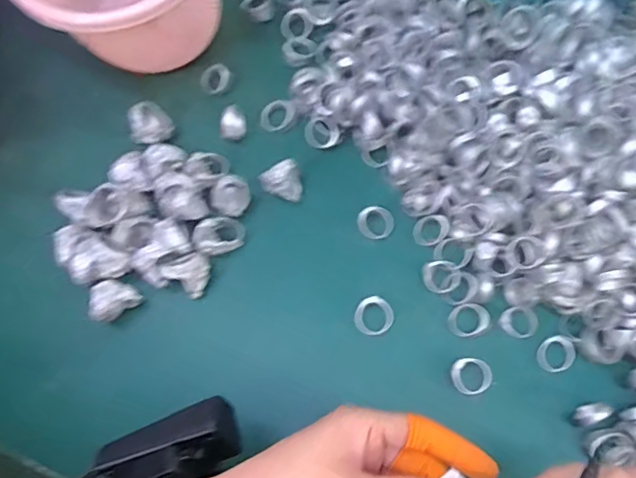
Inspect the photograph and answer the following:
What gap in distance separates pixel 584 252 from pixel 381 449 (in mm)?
191

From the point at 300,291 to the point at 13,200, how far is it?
0.809 ft

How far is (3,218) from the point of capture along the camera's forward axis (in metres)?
0.462

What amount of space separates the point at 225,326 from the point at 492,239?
21.1 cm

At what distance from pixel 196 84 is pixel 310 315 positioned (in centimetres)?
21.9

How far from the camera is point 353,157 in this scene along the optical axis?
1.377ft

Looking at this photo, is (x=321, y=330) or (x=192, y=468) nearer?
(x=192, y=468)

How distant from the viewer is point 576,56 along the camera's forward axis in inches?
14.16

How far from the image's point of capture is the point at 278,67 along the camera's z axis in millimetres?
485

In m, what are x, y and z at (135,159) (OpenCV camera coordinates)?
(-0.134, -0.057, 0.432)

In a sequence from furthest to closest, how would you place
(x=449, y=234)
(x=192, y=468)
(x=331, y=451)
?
(x=449, y=234) → (x=192, y=468) → (x=331, y=451)

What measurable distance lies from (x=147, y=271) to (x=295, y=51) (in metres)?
0.222

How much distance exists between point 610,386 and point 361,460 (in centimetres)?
20.2

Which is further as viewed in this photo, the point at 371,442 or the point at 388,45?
the point at 388,45

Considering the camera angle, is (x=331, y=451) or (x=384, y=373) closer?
(x=331, y=451)

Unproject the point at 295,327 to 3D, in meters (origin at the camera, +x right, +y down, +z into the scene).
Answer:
(-0.015, 0.070, 0.389)

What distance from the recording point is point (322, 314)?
389 mm

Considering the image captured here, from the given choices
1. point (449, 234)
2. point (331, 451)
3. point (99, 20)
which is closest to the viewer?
point (331, 451)

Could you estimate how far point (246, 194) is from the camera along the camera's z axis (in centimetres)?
41.5

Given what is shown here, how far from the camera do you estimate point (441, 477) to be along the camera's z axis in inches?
9.96

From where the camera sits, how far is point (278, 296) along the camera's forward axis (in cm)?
39.7

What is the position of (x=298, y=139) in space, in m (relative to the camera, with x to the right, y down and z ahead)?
(-0.011, -0.078, 0.433)

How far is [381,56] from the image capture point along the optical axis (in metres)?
0.427
